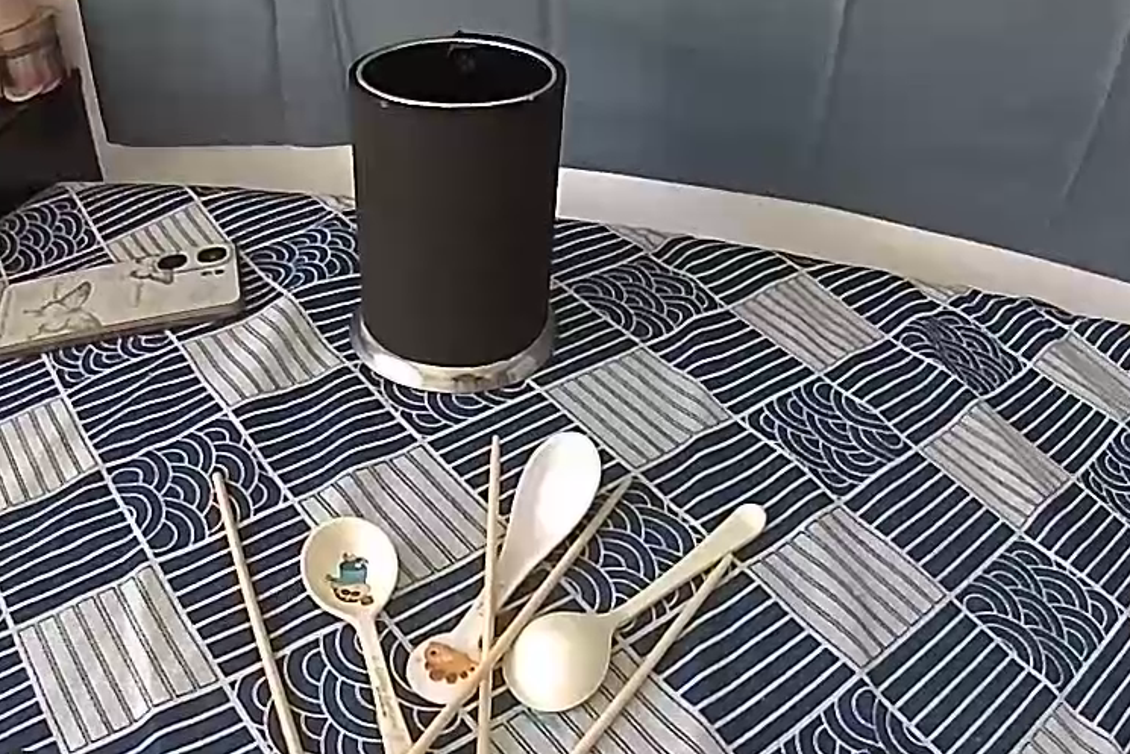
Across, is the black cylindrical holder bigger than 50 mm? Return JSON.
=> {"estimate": true}
